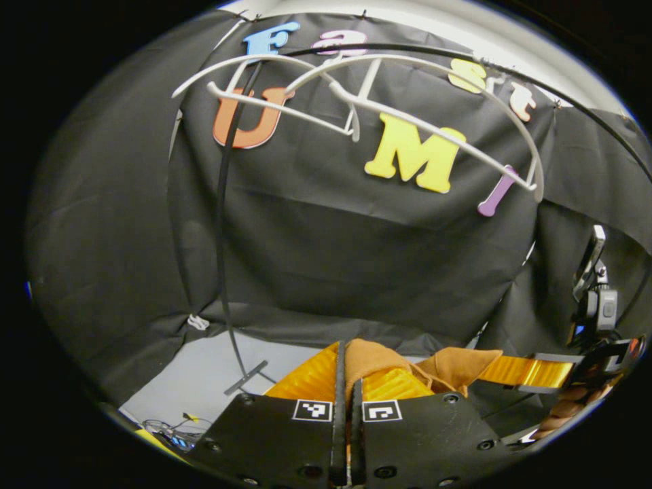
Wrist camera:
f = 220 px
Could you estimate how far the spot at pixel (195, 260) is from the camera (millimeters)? 897 mm
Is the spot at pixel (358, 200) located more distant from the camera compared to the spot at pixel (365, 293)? No
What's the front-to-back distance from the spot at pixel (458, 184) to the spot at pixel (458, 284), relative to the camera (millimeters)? 177 mm
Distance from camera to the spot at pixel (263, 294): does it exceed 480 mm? Yes
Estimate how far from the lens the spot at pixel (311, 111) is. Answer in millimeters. 634 mm
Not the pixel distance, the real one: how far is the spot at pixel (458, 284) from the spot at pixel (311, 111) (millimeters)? 1007 mm
